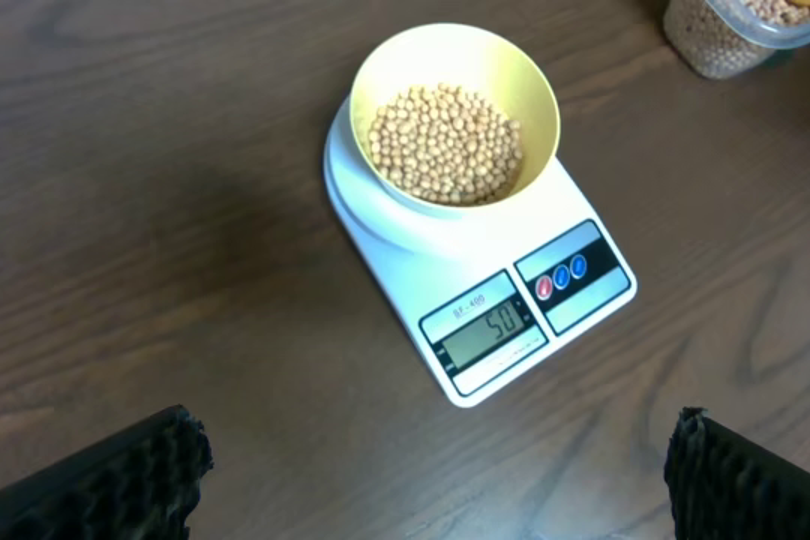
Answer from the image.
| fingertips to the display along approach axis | 18.7 centimeters |
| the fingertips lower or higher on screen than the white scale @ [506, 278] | Lower |
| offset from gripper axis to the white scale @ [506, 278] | Right 4.1 centimeters, down 7.1 centimeters |
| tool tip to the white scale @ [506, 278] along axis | 20.9 centimeters |
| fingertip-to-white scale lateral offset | Right 4.1 centimeters |
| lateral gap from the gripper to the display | Right 3.0 centimeters |
